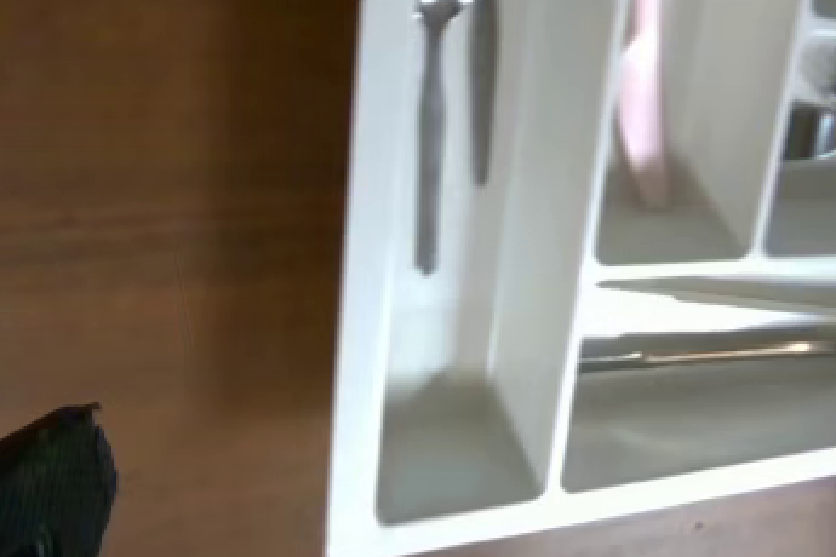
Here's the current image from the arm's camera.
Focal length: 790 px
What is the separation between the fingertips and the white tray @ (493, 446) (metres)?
0.251
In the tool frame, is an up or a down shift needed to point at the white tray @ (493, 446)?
down
